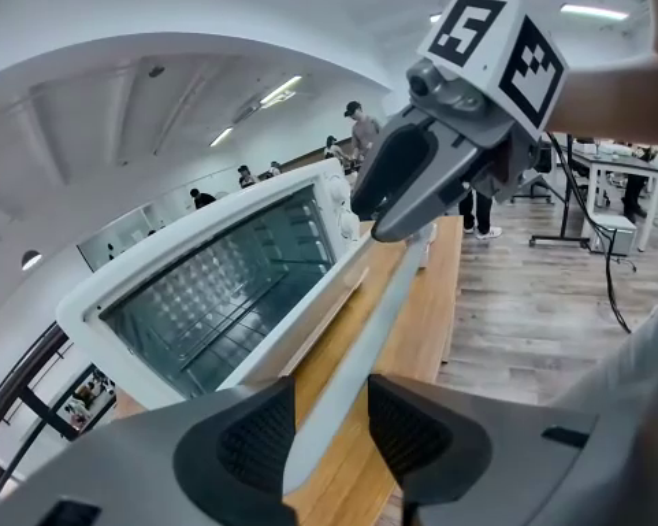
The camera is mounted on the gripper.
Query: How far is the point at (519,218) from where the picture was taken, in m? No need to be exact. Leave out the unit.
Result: 1.83
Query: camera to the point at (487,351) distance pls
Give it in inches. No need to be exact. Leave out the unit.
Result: 35
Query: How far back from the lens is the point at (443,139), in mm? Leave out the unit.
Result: 123
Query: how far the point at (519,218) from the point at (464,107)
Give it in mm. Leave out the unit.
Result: 2724
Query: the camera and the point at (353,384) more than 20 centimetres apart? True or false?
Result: False
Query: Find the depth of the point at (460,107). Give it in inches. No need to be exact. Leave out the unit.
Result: 4
